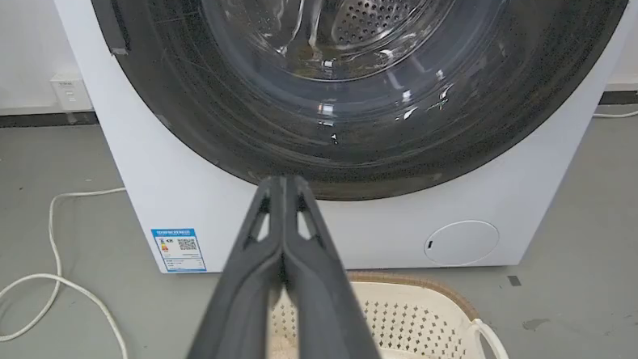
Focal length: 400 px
Prompt: How far is the door at pixel (168,78) to the spot at pixel (224,23)? Give it in inches.
Response: approximately 3.4 inches

Prompt: How far is the spot at pixel (542,330) to the spot at pixel (473,178)? Give it in inches.
Response: approximately 11.0 inches

Prompt: How far is the spot at pixel (408,141) to the spot at pixel (49,171)? Give it in inches.
Response: approximately 35.9 inches

Prompt: How far is the spot at pixel (438,31) to the spot at pixel (579,261)? Give it in inches.
Response: approximately 20.6 inches

Prompt: farther from camera: the spot at pixel (49,171) than the door at pixel (168,78)?
Response: yes

